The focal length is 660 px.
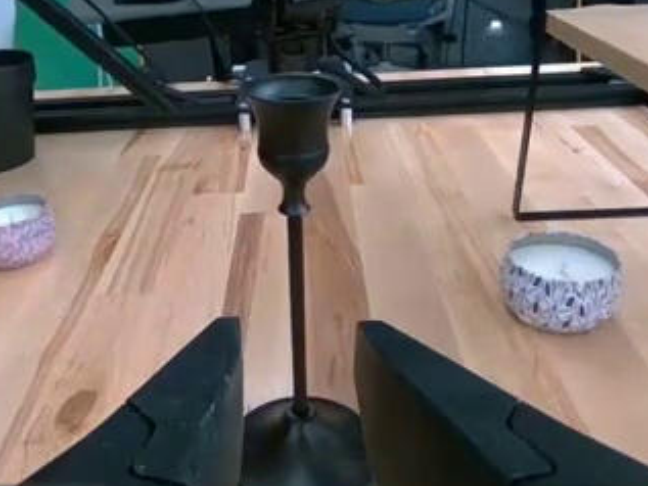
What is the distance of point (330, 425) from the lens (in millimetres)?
302

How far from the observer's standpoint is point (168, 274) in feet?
1.447

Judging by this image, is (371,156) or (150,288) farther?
(371,156)

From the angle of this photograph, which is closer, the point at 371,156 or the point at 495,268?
the point at 495,268

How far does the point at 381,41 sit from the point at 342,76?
8.063 feet

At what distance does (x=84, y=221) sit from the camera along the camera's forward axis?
1.686 ft

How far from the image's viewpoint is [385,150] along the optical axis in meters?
0.638

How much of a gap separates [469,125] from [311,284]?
1.101 feet

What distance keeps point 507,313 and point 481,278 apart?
4.0 cm

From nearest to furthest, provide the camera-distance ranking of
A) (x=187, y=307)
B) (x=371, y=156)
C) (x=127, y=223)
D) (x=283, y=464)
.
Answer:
(x=283, y=464)
(x=187, y=307)
(x=127, y=223)
(x=371, y=156)

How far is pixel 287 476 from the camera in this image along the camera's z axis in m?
0.278

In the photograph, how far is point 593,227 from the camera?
1.607 feet

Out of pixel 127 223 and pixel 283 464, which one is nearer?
pixel 283 464

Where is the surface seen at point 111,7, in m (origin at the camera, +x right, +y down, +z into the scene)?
(-0.358, -0.398, 1.076)

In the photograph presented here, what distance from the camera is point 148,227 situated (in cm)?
50.4

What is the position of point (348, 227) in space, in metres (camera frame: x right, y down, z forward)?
(0.017, -0.012, 0.498)

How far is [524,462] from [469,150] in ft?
1.928

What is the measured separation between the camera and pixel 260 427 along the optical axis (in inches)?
12.03

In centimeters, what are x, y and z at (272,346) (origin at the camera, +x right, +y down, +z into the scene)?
(-2.9, 5.8, 37.2)

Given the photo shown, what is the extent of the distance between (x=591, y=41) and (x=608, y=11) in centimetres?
7.1

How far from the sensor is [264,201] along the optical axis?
0.542 metres

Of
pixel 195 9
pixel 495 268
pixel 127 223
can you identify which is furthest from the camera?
pixel 195 9

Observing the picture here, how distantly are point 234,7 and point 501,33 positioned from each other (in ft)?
8.739
